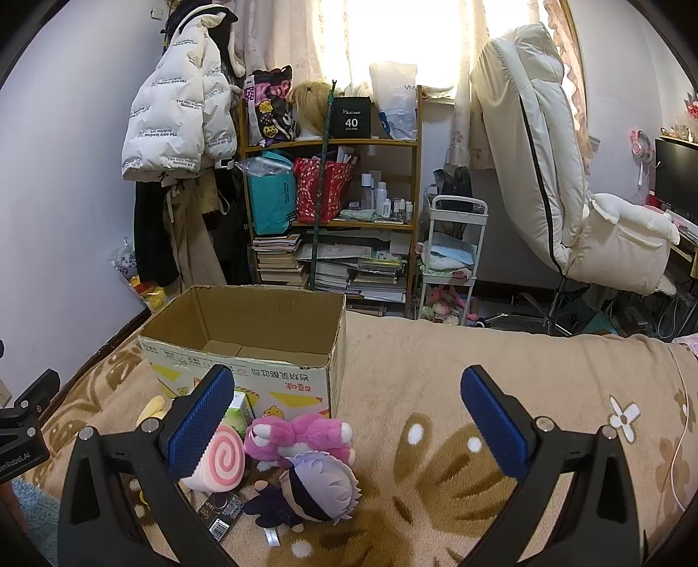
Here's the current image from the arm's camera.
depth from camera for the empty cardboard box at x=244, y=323 Around 0.39 m.
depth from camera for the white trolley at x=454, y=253 Around 0.92 m.
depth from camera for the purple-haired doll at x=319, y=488 Around 0.18 m.
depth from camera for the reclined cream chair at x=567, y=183 Around 0.46 m.
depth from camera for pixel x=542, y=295 Around 1.24 m.
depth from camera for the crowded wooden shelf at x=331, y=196 Around 0.98 m.
